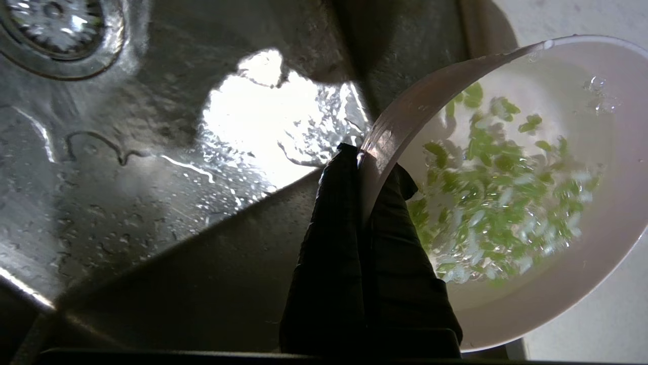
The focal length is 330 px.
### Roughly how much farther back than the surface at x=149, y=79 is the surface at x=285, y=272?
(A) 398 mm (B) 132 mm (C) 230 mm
(B)

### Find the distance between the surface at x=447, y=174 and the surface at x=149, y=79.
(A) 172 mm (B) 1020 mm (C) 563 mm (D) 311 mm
(D)

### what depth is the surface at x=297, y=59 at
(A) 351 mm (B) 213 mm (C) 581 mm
(A)

